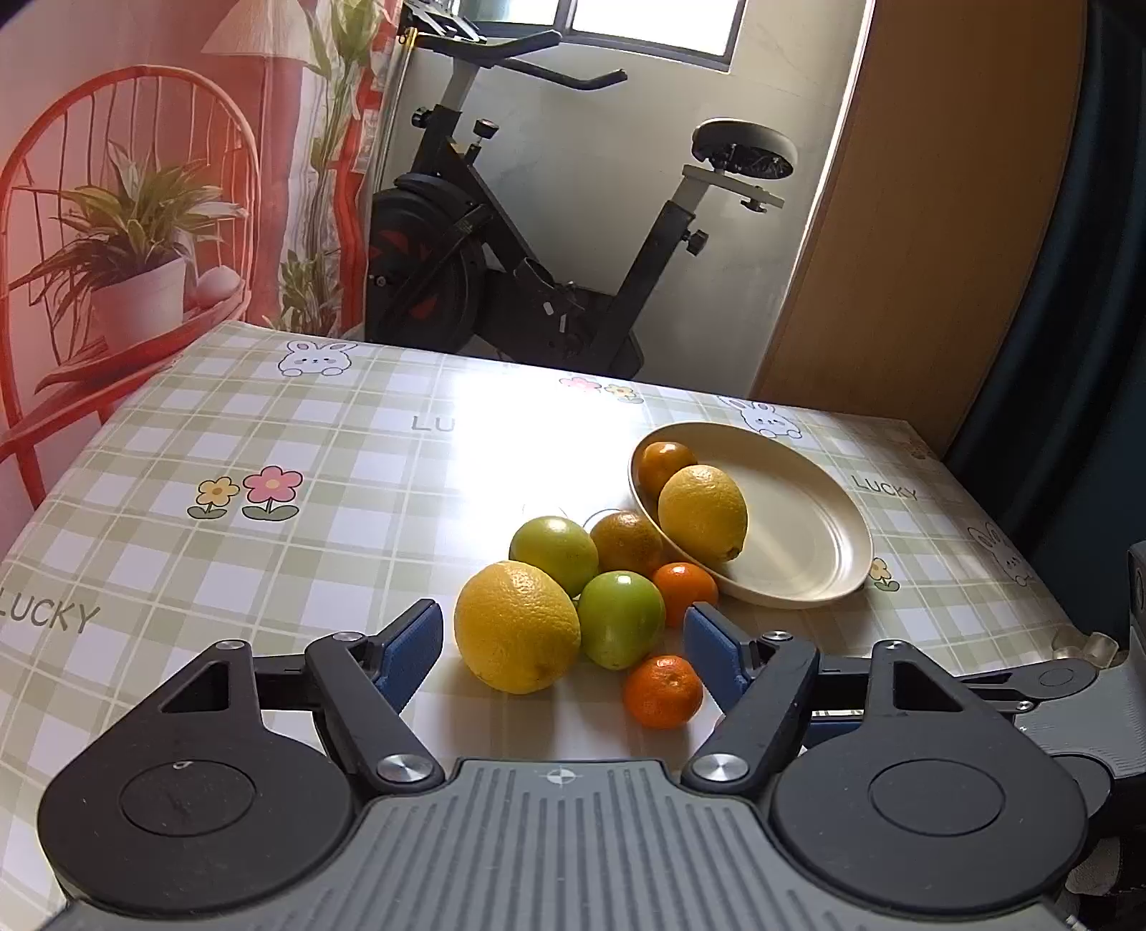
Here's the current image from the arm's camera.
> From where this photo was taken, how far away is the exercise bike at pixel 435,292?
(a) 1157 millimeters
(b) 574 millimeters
(a) 1157 millimeters
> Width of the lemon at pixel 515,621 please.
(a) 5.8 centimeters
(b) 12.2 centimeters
(a) 5.8 centimeters
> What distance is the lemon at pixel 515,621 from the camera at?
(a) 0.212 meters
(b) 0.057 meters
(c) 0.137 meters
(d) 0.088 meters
(a) 0.212 meters
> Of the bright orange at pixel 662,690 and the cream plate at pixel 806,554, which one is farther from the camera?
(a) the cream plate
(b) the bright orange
(a) the cream plate
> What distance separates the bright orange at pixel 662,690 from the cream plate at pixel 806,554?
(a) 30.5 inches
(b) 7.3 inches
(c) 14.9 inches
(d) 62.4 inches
(b) 7.3 inches
